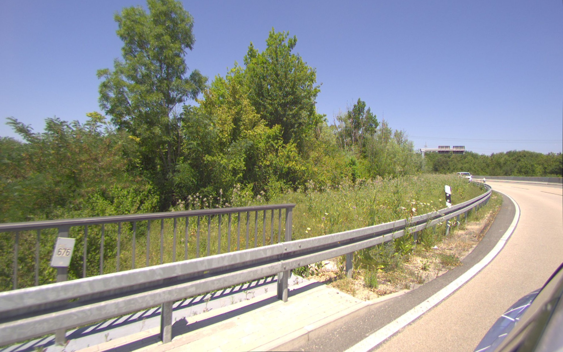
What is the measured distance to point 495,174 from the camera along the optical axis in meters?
79.2

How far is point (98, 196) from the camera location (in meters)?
8.28

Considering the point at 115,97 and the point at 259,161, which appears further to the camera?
the point at 259,161

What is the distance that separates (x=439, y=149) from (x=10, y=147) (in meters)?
82.7

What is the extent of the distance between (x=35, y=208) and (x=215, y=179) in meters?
5.43

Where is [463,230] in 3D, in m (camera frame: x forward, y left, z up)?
(8.71, -5.56, -1.65)

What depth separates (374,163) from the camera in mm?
30852

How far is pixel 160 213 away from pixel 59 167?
3.36 meters

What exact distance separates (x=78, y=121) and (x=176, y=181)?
4003 millimetres

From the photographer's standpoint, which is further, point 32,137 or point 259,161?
point 259,161

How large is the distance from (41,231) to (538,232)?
38.4 feet

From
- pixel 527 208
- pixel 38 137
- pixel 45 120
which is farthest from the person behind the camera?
pixel 527 208

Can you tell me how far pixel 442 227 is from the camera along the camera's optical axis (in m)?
8.47

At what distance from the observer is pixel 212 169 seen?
10.9 metres

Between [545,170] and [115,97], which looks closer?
[115,97]

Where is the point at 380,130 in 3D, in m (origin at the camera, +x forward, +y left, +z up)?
(50.19, -17.68, 6.95)

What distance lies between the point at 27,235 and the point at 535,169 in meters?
95.5

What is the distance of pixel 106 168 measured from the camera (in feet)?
35.9

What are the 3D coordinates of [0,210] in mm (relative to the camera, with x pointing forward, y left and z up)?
(6728, 6412, -832)

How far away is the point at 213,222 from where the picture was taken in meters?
9.91

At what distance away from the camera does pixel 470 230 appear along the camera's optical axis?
854cm

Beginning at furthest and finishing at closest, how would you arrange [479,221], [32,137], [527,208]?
[527,208], [479,221], [32,137]

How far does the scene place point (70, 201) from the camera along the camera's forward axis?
30.3 ft
